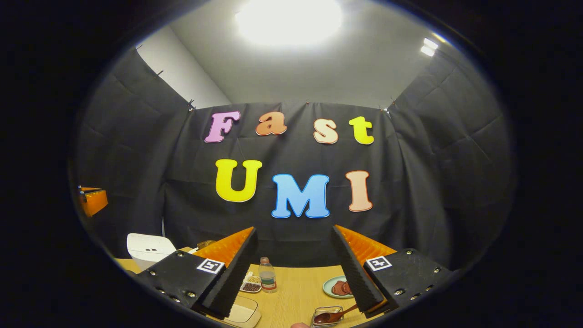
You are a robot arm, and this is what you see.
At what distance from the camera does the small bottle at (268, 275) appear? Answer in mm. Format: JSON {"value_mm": 365}
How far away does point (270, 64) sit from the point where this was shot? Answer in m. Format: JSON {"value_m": 1.551}
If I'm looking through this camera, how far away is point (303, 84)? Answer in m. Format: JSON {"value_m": 1.916}
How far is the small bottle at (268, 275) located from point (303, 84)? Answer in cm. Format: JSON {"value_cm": 243.2}
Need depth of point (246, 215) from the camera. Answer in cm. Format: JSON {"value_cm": 80.4}
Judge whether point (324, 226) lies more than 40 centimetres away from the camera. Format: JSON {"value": true}
